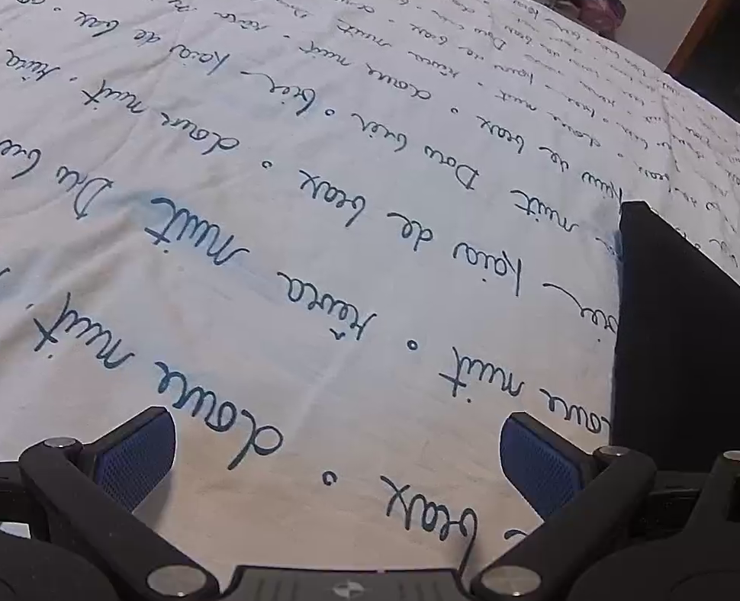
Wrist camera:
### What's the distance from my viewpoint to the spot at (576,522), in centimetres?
7.6 centimetres

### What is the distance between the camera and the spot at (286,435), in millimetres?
177 millimetres

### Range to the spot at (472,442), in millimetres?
199 millimetres

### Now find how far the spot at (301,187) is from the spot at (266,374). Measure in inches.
4.2 inches

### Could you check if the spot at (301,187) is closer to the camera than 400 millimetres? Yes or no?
yes

